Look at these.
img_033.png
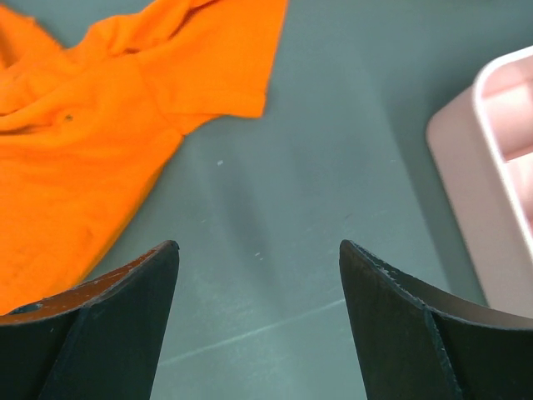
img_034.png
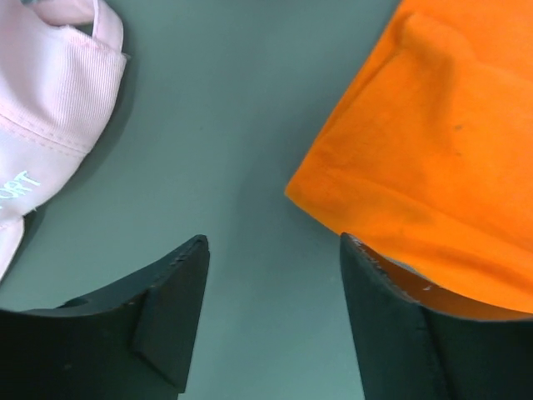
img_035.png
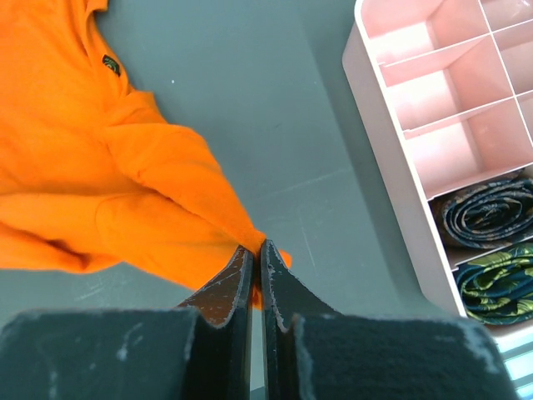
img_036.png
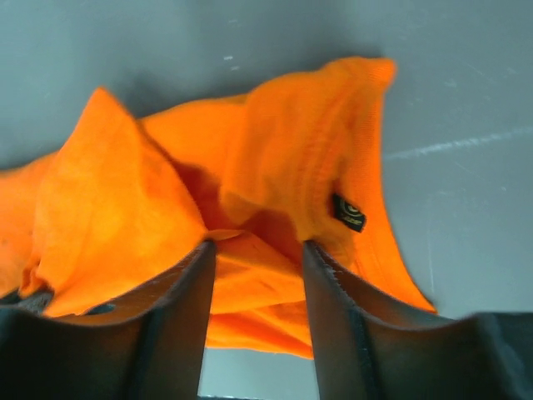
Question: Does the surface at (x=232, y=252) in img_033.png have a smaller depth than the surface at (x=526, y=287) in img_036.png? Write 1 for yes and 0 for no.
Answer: 0

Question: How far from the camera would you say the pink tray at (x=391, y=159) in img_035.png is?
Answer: 29.4 cm

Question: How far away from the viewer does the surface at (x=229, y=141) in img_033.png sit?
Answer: 28.1 cm

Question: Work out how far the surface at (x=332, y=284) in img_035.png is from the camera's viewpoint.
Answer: 33.4 cm

